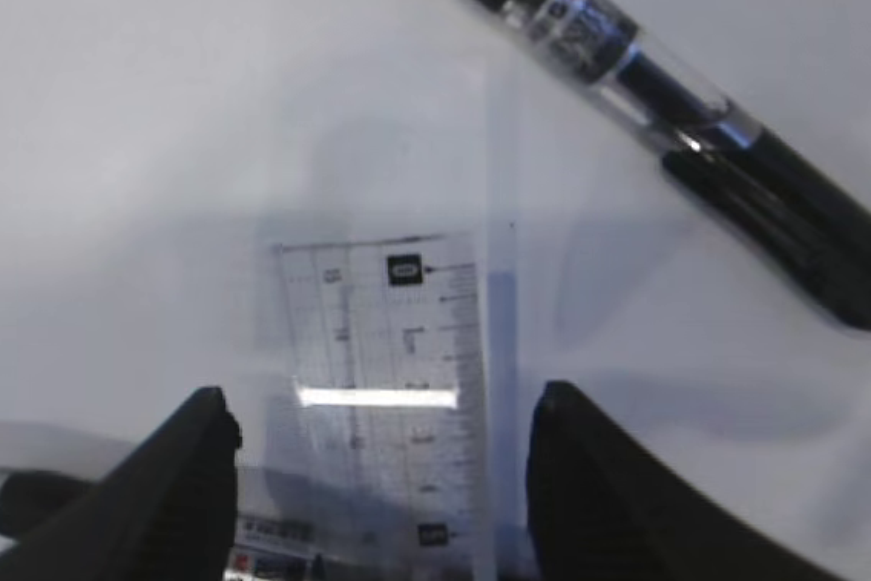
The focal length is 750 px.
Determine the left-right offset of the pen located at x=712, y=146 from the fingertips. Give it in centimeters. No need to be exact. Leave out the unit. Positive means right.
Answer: 5
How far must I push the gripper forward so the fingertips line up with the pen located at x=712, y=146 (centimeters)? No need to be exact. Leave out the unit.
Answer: 1
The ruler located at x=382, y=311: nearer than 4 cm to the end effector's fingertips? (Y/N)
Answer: Y
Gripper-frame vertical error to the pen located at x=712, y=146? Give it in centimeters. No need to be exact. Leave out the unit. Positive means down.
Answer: -4
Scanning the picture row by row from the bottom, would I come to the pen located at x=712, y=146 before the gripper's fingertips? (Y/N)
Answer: N
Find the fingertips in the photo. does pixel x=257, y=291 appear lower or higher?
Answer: higher
